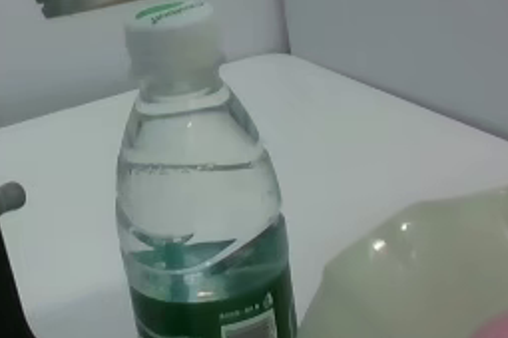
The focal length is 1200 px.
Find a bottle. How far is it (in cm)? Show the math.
Position in the image: (200, 199)
Opposite edges: (124, 259), (286, 235)
Size in pixels = sqrt((286 - 124)^2 + (259 - 235)^2) = 164 px
True size ≈ 5.7 cm
Distance = focal length * true size / size in pixels = 1200 * 5.7 / 164 = 41.7 cm
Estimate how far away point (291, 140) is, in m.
0.759
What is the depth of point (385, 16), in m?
0.785
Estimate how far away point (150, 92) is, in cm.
40.9
